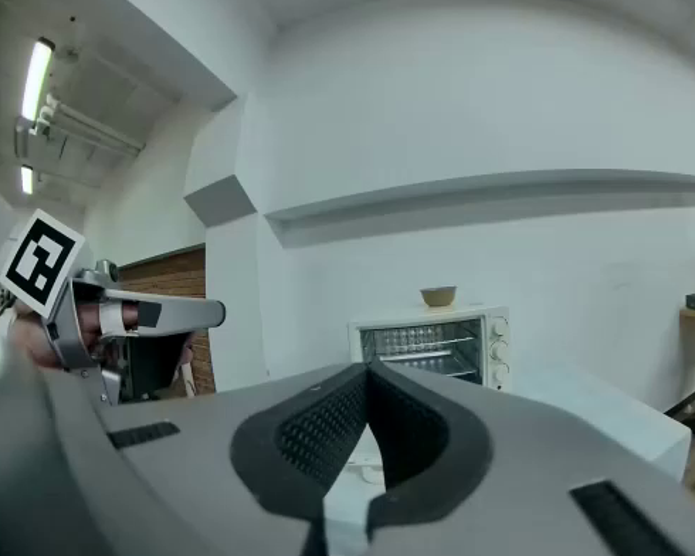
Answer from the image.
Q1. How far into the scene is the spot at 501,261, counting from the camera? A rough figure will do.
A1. 0.75 meters

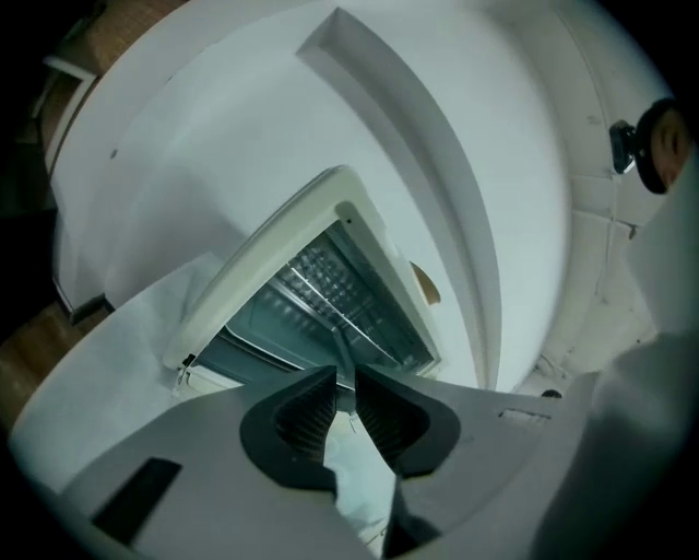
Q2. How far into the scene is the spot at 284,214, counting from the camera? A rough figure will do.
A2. 0.10 meters

